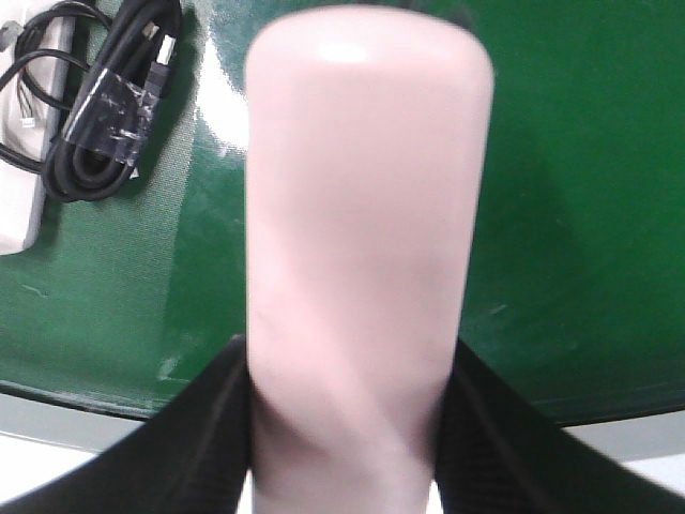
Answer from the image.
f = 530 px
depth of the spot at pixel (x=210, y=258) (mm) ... 272
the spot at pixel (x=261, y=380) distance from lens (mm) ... 107
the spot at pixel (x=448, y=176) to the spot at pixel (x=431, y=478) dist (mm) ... 60
